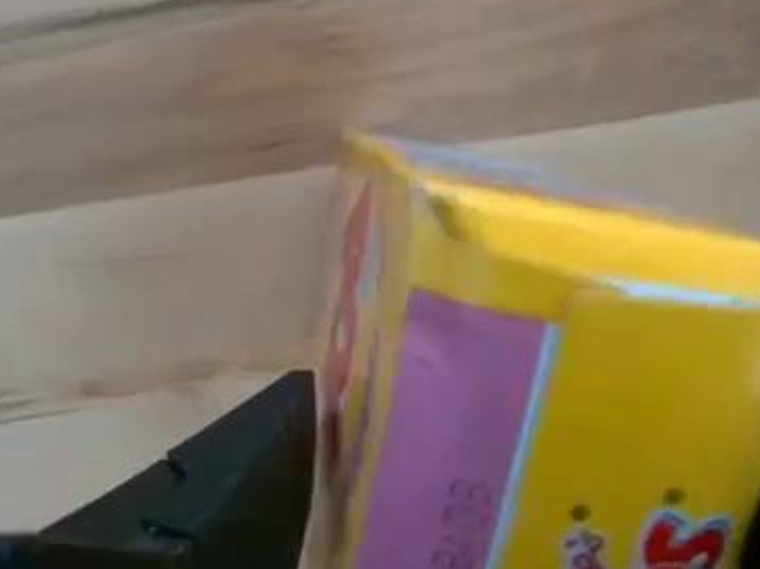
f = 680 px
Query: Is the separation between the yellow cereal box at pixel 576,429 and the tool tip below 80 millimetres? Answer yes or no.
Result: yes
